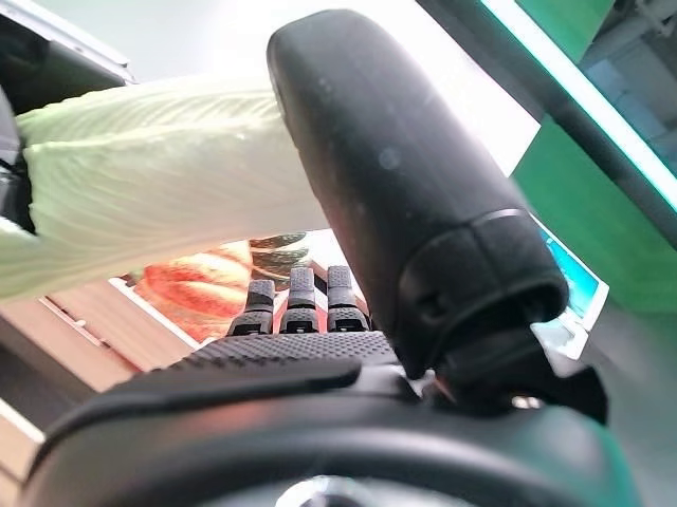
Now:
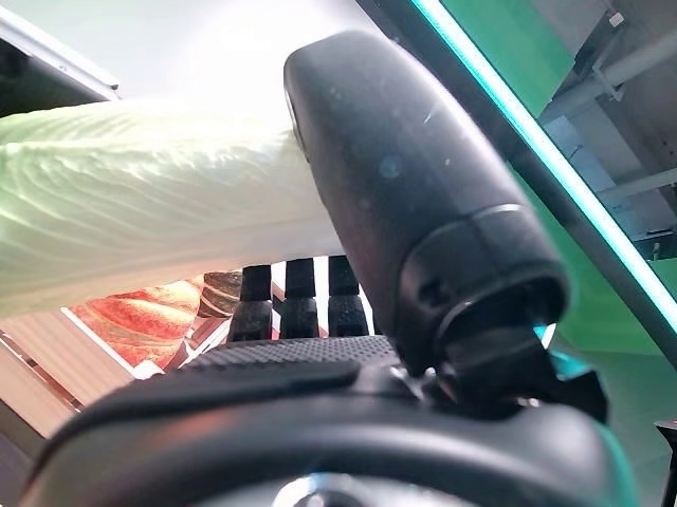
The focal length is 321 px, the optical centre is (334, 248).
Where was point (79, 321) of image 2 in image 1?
[142, 303]
